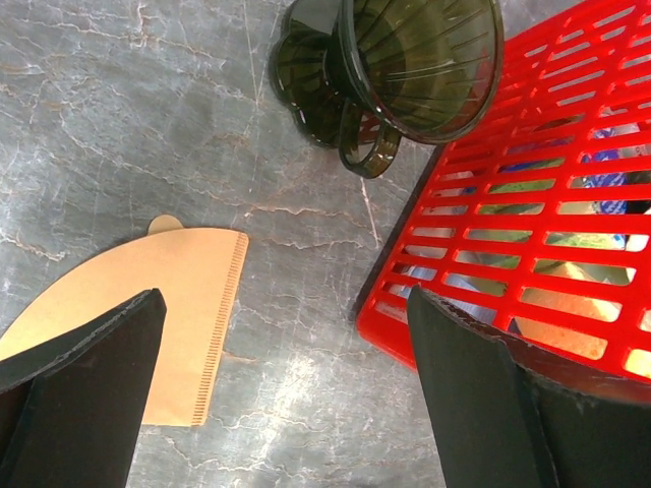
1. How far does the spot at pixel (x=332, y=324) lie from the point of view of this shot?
29.7cm
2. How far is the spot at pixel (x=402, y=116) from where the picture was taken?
24.6cm
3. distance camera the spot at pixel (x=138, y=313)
11.9cm
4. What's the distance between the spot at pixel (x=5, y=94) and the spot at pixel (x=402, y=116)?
19.6cm
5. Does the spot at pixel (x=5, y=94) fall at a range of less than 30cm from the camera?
Yes
